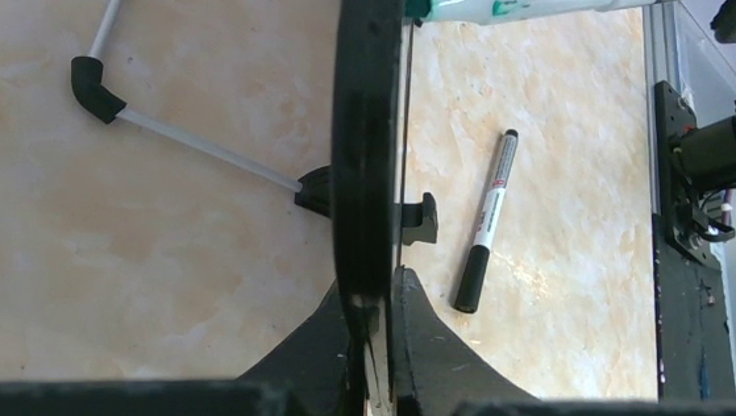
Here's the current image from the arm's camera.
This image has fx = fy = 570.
From the camera's viewpoint, the closer of the spot at pixel x=506, y=177 and the spot at pixel x=703, y=396 is the spot at pixel x=506, y=177.
Of the pair the spot at pixel x=260, y=319 and the spot at pixel x=561, y=307, the one farther out is the spot at pixel x=561, y=307.
From the look of it, the spot at pixel x=685, y=121 is 59.9 cm from the camera.
The estimated depth of the spot at pixel x=570, y=298 from the camera is 37.8 cm.
In camera coordinates, the spot at pixel x=715, y=381 has a depth of 46.7 cm.
The estimated distance from the spot at pixel x=561, y=307 to the spot at pixel x=506, y=177 is 9.3 cm.
